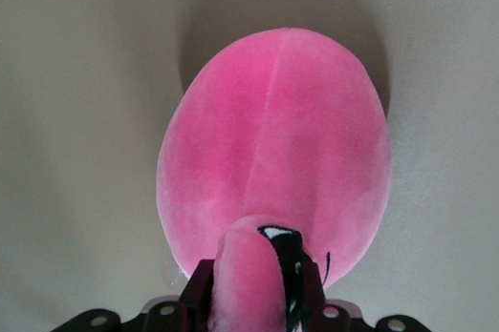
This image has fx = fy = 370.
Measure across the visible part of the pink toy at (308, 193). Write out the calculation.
Physical span ≈ 12.9 cm
Endpoints: (167, 240), (390, 166)
Span in the image = √((390 - 167)² + (240 - 166)²) = 235 px
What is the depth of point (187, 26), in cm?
25.4
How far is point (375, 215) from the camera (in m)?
0.201
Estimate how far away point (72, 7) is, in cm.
26.8
